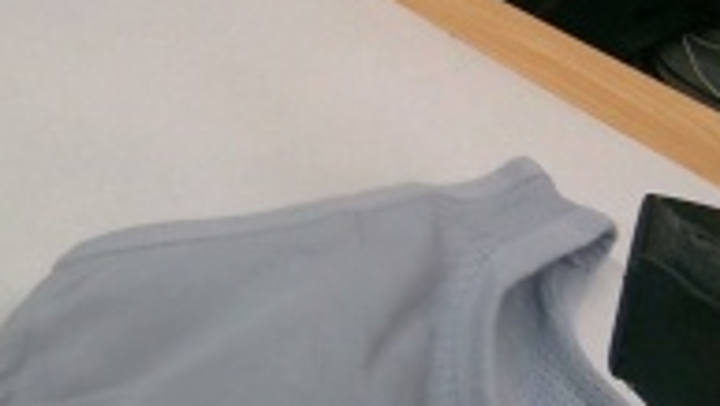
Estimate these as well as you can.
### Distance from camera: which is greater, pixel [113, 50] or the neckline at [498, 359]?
Pixel [113, 50].

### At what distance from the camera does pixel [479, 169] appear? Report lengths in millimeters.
Maybe 382 mm.

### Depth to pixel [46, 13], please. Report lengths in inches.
The depth is 16.7 in.

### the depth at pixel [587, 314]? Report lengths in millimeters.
Depth: 322 mm.

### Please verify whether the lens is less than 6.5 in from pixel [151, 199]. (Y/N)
N

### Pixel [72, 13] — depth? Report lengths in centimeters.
42.8 cm from the camera.

